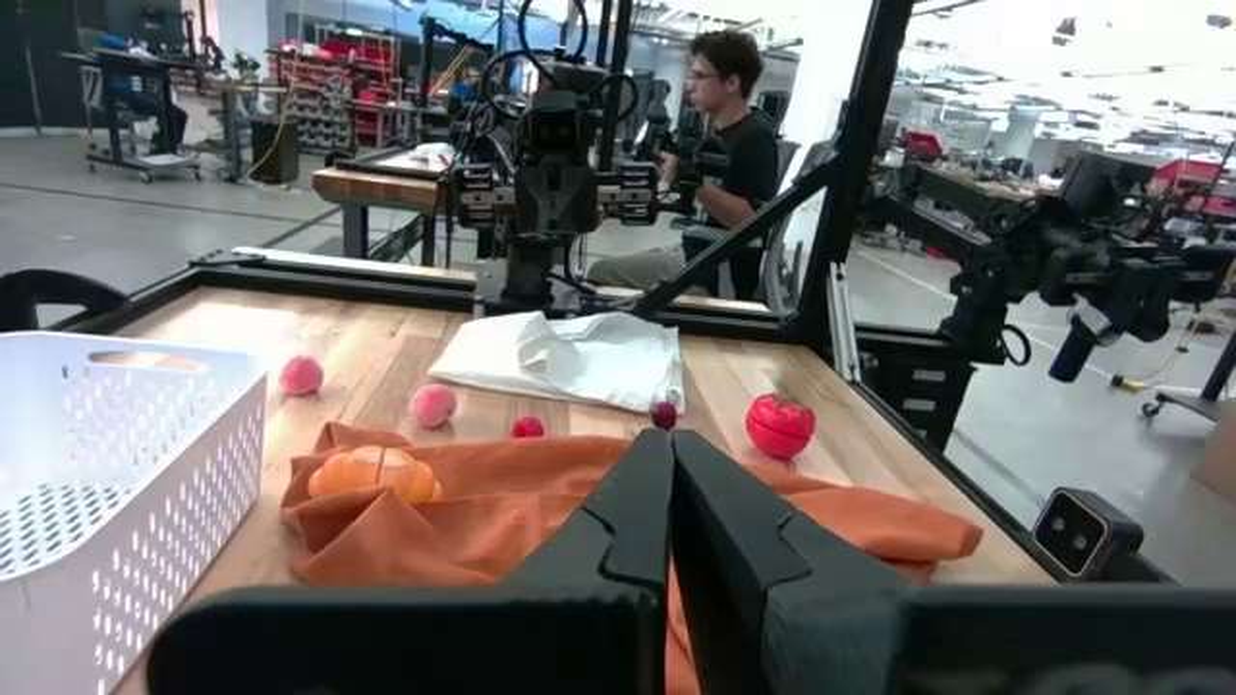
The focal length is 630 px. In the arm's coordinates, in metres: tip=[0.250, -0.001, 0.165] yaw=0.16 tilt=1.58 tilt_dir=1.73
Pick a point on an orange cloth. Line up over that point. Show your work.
Orange cloth: pixel (452, 541)
Going straight down, the gripper lands: below the picture
Gap right in the picture ~ -0.083 m
Gap up in the picture ~ 0.200 m
Picture right, in the arm's axes = (cos(yaw), sin(yaw)) = (cos(0.16), sin(0.16)) = (0.987, 0.159)
Picture up, in the arm's axes = (-sin(yaw), cos(yaw)) = (-0.159, 0.987)
Move = gap right * picture right + gap up * picture up = -0.083 * (0.987, 0.159) + 0.200 * (-0.159, 0.987) = (-0.114, 0.184) m
New position = tip + move = (0.250, -0.001) + (-0.114, 0.184) = (0.136, 0.183) m
Length of the move = sqrt((-0.114)**2 + 0.184**2) = 0.216 m
Lined up before the move (within 0.02 m)? 0.216 >= 0.02, so no
